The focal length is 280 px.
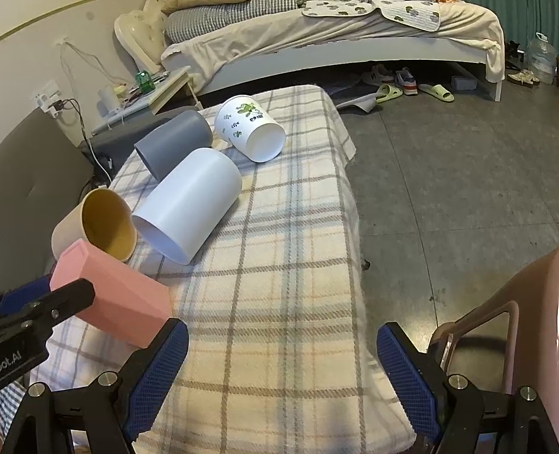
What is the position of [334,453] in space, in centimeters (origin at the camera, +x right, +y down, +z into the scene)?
(3.3, 13.4, 12.2)

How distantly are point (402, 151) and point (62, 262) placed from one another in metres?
1.173

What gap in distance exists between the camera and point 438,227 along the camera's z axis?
30.74 inches

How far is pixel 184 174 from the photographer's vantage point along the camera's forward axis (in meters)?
0.239

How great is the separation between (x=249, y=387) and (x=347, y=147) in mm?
403

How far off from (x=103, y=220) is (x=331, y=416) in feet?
1.060

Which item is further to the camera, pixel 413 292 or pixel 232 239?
pixel 413 292

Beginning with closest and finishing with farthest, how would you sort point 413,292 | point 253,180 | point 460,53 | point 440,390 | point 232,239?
point 440,390
point 232,239
point 253,180
point 413,292
point 460,53

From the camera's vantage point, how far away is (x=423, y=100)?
1.309m

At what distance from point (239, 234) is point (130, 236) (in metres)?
0.149

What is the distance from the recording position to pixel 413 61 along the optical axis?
1406mm

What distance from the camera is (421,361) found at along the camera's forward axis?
2.87 inches

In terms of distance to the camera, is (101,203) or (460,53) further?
(460,53)

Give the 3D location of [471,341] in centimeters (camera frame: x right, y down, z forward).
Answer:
(48.5, 27.9, 53.3)

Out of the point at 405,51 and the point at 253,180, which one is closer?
the point at 253,180

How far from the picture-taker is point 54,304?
11.2 centimetres

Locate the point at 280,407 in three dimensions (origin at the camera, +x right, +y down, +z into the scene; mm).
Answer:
(0, 115, 150)

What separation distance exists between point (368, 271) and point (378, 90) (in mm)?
1168

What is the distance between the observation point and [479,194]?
812 mm

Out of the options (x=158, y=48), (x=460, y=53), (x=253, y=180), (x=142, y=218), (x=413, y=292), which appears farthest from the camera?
(x=158, y=48)

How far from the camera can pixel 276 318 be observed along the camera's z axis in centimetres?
19.5

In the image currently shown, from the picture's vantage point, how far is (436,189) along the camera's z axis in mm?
882

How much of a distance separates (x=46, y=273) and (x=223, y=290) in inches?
33.61
